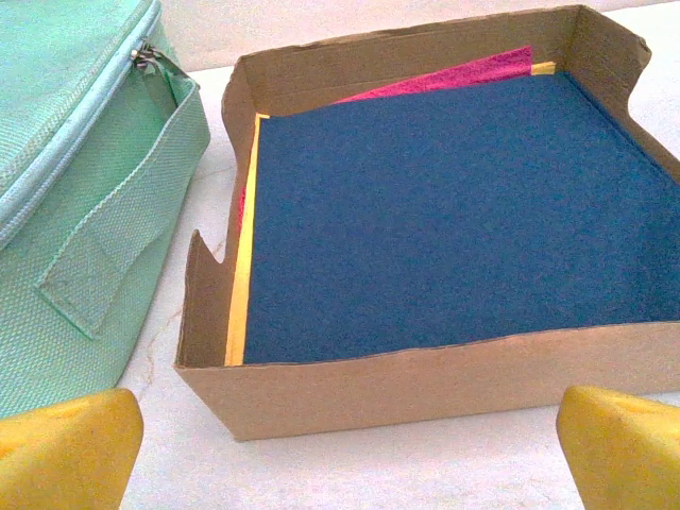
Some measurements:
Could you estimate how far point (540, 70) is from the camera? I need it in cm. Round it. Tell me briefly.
Maybe 27 centimetres.
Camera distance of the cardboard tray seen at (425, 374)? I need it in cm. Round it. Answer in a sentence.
The depth is 12 centimetres.
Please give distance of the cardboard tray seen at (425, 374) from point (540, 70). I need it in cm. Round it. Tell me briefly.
Around 24 centimetres, point to point.
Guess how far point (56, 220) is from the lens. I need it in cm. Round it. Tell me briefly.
14 centimetres from the camera.
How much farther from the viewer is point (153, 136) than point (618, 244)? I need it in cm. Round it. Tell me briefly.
Roughly 3 centimetres.
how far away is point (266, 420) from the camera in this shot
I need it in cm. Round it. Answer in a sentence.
It's 14 centimetres away.
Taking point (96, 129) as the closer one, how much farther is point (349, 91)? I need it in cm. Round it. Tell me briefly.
Roughly 10 centimetres farther from the camera.
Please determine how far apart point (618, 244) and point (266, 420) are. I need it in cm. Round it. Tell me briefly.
About 16 centimetres.
